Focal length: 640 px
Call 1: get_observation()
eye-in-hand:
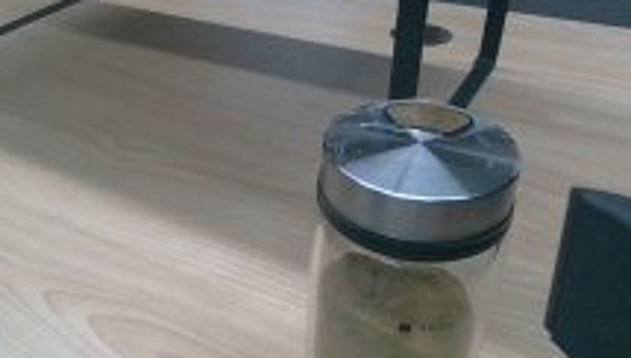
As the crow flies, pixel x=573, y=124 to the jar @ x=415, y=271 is 344 mm.
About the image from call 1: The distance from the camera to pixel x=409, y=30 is 340 mm.
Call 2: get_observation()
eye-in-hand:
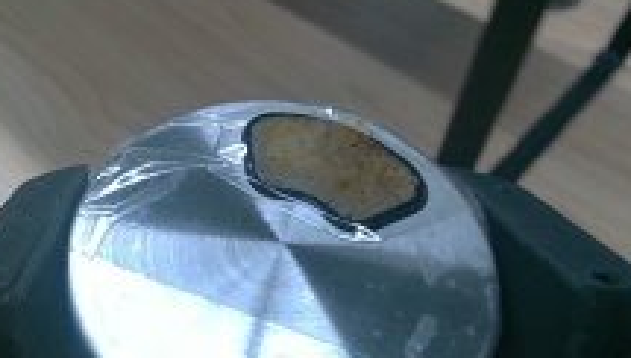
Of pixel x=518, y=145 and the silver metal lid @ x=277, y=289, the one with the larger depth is pixel x=518, y=145.
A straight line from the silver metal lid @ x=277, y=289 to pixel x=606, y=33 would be 515 mm long.
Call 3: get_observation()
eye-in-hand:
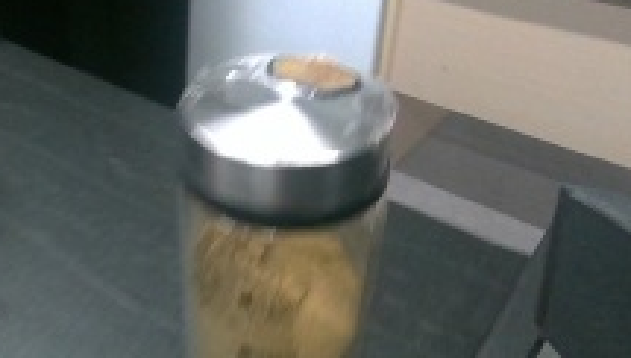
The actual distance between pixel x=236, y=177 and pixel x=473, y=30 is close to 1549 mm.
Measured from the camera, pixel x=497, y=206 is 2019 mm away.
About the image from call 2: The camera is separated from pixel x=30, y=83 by 433 mm.
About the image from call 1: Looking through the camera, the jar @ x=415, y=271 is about 215 mm away.
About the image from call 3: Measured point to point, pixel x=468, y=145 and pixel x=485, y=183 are 126 mm apart.
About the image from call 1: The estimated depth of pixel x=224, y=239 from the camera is 379 mm.
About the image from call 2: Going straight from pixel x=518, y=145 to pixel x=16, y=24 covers 380 mm.
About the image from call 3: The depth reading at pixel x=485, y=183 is 2034 mm.
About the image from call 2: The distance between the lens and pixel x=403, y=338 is 83 mm.
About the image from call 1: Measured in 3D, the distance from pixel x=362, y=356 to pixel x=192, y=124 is 300 mm.
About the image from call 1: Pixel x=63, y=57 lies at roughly 606 mm from the camera.
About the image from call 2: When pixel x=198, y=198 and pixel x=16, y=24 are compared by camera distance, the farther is pixel x=16, y=24.
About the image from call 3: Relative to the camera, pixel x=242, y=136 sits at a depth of 155 mm.
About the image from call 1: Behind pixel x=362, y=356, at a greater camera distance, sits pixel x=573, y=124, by 272 mm.
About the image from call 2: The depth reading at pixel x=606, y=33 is 530 mm.
